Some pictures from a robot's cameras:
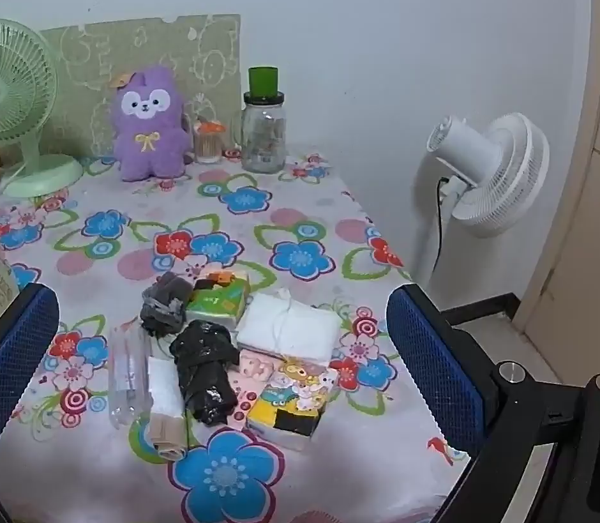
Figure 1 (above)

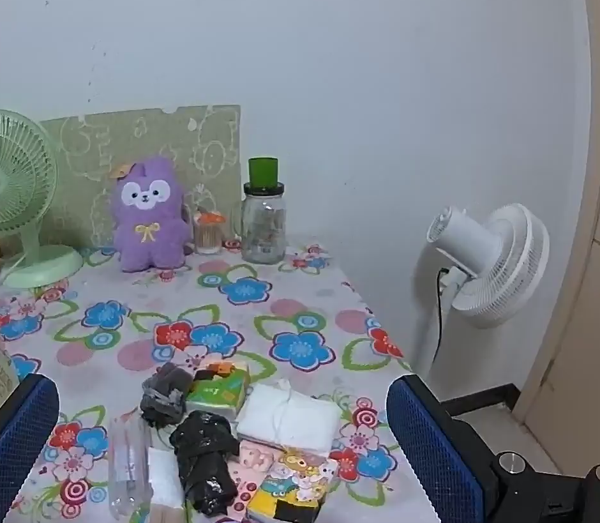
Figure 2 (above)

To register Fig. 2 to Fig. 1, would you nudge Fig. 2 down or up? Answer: up
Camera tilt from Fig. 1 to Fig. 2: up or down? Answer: up
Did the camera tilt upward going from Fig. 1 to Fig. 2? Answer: yes
